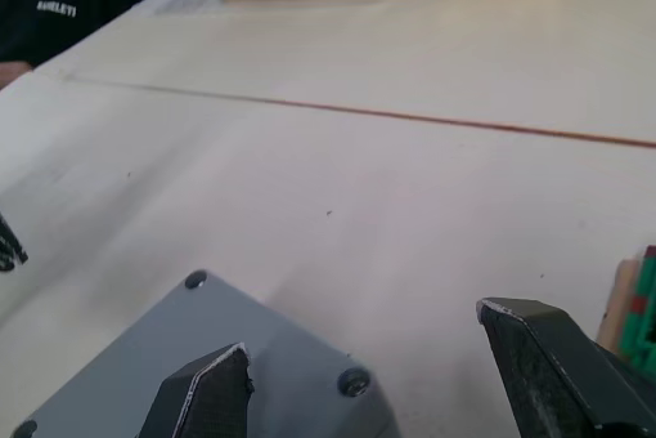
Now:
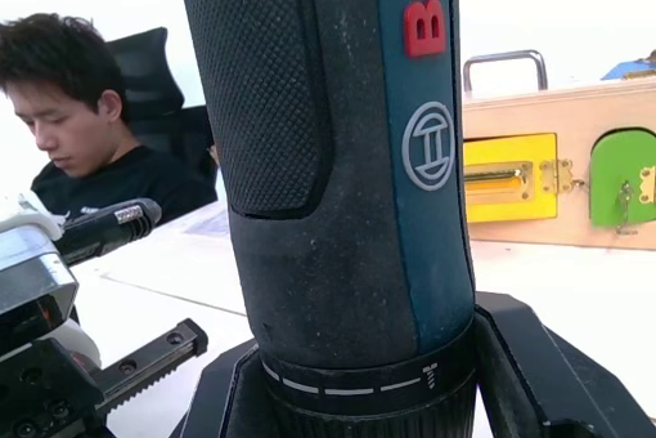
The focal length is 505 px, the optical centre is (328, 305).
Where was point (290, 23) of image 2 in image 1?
moved
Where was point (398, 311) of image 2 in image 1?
moved
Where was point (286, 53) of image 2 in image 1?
moved
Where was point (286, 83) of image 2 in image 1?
moved
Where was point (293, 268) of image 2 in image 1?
moved
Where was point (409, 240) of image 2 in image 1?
moved
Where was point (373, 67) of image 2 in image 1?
moved
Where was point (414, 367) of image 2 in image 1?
moved
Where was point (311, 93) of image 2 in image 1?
moved
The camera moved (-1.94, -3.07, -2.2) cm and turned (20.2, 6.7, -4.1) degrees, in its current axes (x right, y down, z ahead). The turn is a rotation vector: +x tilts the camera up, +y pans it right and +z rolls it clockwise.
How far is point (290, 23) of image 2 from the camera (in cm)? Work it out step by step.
Same point in image 1: it moved, so can't triangulate
Estimated depth ~ 5.8 cm
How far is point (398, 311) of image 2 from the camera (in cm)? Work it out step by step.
Same point in image 1: it moved, so can't triangulate
Estimated depth ~ 6.8 cm
